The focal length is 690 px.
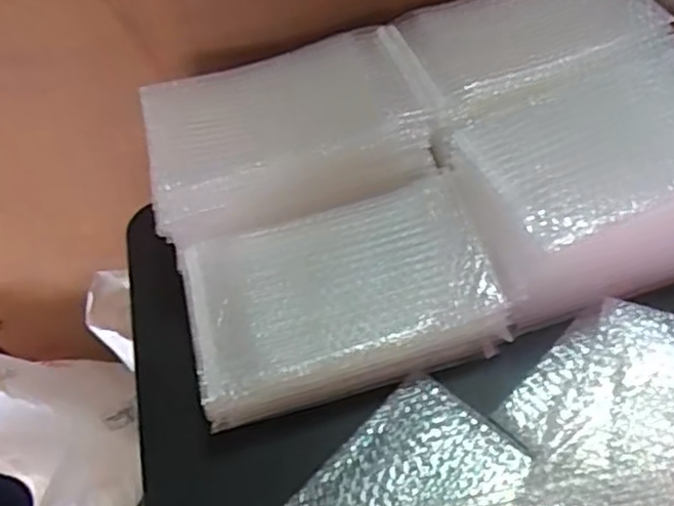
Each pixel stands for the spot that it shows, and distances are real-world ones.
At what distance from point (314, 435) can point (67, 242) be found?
625 mm

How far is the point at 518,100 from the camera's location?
0.716 metres

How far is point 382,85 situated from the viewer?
2.424 feet

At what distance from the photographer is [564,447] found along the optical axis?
0.592 m

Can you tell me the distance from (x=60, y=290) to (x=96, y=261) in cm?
9.7

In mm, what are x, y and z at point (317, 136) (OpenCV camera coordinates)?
(-18, -121, 719)

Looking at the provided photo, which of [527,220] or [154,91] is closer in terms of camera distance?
[527,220]

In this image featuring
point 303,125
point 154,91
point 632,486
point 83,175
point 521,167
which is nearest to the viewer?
point 632,486

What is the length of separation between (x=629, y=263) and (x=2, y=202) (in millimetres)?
850

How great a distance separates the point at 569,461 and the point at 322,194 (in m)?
0.366

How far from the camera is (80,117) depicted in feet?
3.083

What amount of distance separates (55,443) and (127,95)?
593mm

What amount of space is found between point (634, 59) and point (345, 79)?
0.317 meters

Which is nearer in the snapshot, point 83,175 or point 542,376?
point 542,376

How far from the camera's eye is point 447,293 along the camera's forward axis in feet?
2.208

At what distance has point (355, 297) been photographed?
2.275ft

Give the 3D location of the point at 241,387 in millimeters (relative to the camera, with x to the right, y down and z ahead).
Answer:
(-85, 124, 660)

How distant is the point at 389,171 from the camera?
2.472 feet

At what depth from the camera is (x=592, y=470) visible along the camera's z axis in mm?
574

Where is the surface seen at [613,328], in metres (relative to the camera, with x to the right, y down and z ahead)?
(0.276, 0.075, 0.664)

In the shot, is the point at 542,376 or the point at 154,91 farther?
the point at 154,91

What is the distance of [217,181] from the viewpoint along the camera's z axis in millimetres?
721

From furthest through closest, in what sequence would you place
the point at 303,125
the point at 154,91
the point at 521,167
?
the point at 154,91
the point at 303,125
the point at 521,167
